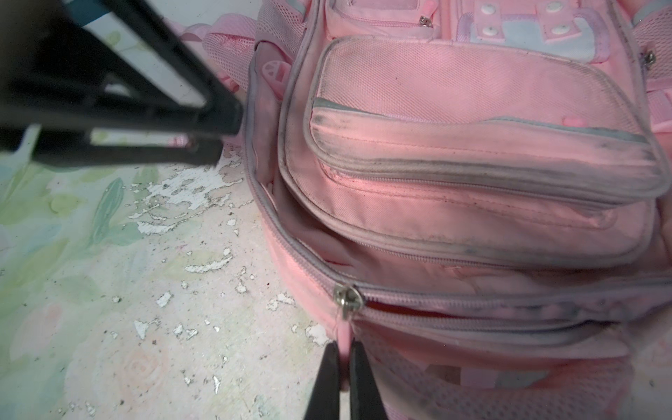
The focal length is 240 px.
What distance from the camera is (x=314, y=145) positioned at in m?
0.144

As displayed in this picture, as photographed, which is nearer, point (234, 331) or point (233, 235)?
point (234, 331)

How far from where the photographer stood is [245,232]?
21.4 centimetres

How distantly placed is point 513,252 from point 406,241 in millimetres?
55

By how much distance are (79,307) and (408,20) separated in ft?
1.189

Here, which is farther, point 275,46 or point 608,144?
point 275,46

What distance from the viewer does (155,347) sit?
0.185 m

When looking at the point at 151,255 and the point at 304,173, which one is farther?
the point at 151,255

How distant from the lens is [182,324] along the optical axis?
18.9 centimetres

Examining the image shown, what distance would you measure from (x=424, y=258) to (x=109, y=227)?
11.07 inches

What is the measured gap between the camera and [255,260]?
0.205 m

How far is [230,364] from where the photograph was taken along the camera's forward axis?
0.583 ft

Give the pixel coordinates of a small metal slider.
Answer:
(348,301)

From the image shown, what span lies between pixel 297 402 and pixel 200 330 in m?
0.092

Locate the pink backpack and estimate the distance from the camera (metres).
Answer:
(473,162), 0.127 metres

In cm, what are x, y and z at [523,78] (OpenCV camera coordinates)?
(12.1, -8.8, 15.8)

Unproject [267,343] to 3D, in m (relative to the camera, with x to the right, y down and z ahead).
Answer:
(-0.057, 0.089, 0.181)

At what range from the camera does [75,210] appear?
0.231 meters

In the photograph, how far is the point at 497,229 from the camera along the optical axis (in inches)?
4.96
